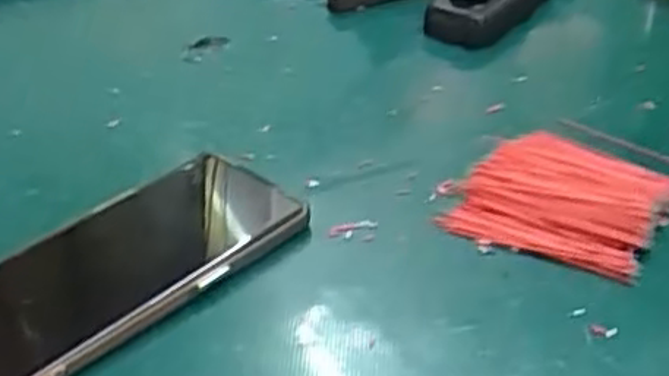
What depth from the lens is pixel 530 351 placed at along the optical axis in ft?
1.211

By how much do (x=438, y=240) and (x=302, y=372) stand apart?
100 mm

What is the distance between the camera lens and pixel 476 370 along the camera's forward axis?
36.4 cm

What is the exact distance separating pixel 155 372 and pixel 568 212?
0.629 ft

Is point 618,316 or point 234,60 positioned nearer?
point 618,316

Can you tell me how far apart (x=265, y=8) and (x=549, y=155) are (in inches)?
10.75

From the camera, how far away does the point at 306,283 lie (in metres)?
0.410

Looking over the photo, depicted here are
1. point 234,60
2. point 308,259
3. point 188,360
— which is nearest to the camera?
point 188,360

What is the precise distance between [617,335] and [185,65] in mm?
316

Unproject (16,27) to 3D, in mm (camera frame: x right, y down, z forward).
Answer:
(-224, -113, 658)

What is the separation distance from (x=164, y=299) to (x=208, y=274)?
0.021m

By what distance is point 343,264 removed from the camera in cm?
41.8

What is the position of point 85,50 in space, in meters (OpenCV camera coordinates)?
(-0.161, -0.089, 0.607)

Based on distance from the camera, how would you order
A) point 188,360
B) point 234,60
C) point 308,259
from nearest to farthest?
1. point 188,360
2. point 308,259
3. point 234,60

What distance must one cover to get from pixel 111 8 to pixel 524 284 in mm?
383

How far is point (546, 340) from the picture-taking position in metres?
0.372

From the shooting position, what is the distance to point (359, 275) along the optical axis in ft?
1.354

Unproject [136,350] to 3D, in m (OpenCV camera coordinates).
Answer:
(-0.080, 0.066, 0.381)

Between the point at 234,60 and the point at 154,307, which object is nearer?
the point at 154,307

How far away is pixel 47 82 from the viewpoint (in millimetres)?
604

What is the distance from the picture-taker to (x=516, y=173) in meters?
0.444

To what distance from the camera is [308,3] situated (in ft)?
2.115

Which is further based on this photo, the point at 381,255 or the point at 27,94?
the point at 27,94
